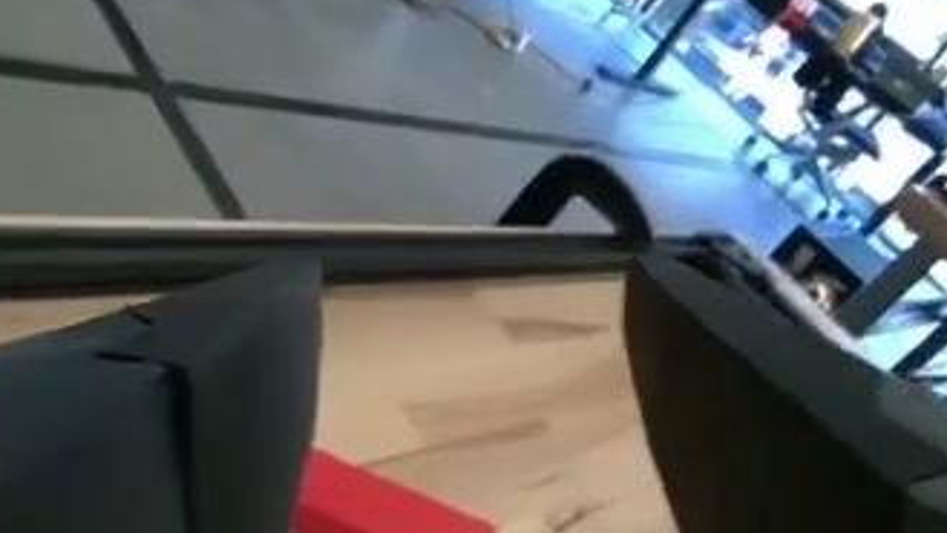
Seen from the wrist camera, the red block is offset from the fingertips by 1.6 cm left.
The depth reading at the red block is 33.9 cm.
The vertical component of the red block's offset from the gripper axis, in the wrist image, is 19.0 cm down.
